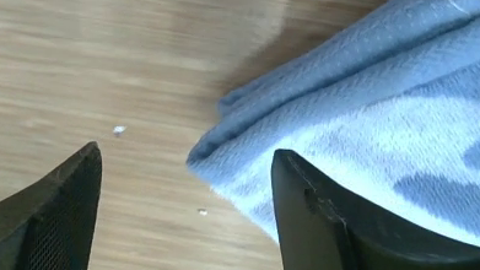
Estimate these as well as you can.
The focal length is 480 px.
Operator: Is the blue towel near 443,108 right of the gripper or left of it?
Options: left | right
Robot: right
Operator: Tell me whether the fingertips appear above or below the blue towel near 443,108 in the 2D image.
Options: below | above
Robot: below
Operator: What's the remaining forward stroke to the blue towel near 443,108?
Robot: 1.5 cm
